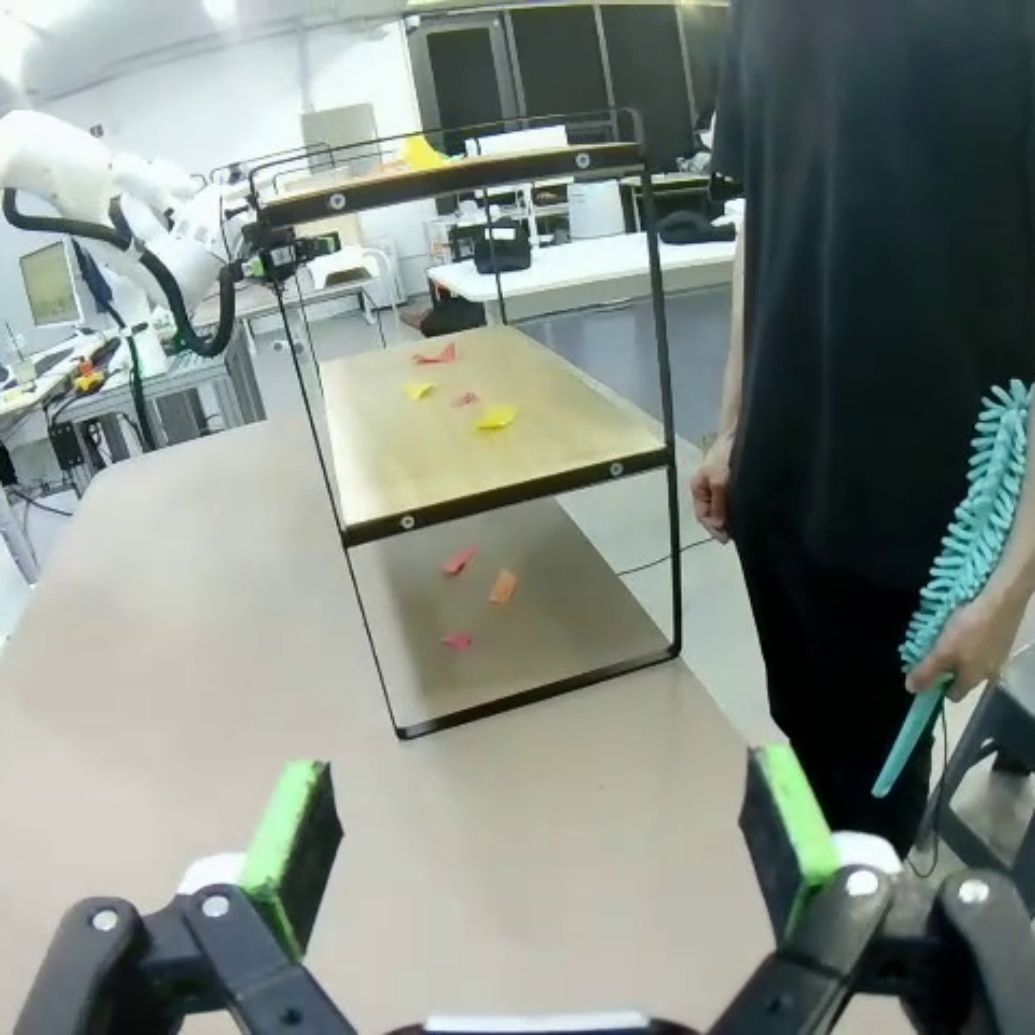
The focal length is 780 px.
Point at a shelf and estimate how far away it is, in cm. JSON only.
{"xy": [453, 443], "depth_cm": 52.8}
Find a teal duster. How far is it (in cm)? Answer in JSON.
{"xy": [967, 540], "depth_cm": 57.5}
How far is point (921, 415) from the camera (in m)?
0.57
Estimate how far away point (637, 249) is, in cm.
210.3
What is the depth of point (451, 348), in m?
0.74
